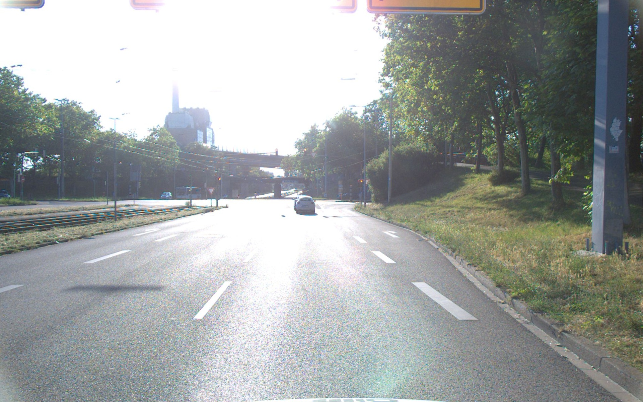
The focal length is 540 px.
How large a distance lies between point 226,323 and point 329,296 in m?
2.26

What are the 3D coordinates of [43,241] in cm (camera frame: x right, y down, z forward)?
(-936, 136, 1787)

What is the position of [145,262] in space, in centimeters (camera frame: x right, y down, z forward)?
(-411, 141, 1224)

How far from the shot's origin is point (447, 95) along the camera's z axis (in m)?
26.7

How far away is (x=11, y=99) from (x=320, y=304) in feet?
262

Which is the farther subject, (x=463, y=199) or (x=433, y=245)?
(x=463, y=199)

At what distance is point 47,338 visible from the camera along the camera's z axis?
5.80 meters

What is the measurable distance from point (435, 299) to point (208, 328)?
353 cm

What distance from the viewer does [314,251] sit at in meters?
15.0

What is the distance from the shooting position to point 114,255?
14.1 m

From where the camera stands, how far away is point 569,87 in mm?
13851

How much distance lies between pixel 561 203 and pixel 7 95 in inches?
2886

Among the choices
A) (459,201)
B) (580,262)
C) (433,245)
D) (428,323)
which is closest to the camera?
(428,323)

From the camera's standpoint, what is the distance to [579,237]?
1349 cm

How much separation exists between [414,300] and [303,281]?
238 cm

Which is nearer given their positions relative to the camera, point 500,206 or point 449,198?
point 500,206

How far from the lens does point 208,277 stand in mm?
10206

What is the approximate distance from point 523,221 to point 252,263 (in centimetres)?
1416

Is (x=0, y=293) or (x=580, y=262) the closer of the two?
(x=0, y=293)

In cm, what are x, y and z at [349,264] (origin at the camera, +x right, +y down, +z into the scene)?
(51, 144, 1213)

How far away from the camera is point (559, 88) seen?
14491 millimetres

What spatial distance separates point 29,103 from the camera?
75.3 meters

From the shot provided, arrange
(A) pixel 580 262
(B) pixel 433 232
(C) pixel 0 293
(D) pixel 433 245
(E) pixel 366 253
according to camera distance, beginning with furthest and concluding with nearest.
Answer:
(B) pixel 433 232 → (D) pixel 433 245 → (E) pixel 366 253 → (A) pixel 580 262 → (C) pixel 0 293
